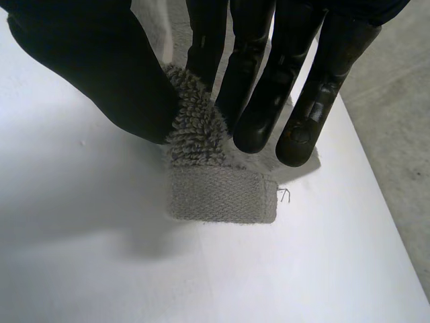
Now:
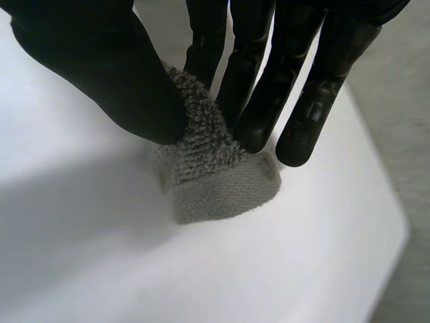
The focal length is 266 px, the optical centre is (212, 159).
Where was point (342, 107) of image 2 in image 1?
[382, 235]
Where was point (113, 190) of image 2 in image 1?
out of view
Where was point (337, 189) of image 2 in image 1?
out of view
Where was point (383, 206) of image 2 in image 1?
out of view
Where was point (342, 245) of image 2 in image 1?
out of view
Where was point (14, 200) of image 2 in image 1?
out of view
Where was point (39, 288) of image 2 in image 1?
out of view
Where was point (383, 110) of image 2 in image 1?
[427, 243]
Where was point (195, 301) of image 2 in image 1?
out of view
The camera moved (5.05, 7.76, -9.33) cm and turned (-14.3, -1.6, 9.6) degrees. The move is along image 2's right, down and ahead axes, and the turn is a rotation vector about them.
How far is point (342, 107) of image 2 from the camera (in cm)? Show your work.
Match in image 1: (382, 235)
Lens distortion: small
Corrected for the turn = (382, 235) rotated by (14.3, 1.6, -9.6) degrees = (393, 138)
Parallax in x = 393 - 342 = 51 px
Pixels from centre = 393 - 212 = 181 px
Depth = (focal length * move right - pixels from centre * move ahead) / parallax = (266 * 5.05 - 181 * (-9.33)) / 51 = (1343.3 - (-1688.73)) / 51 = 3032.03 / 51 = 59.5 cm
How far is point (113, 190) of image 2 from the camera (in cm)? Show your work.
Match in image 1: out of view, so can't triangulate
Depth ~ 23.8 cm
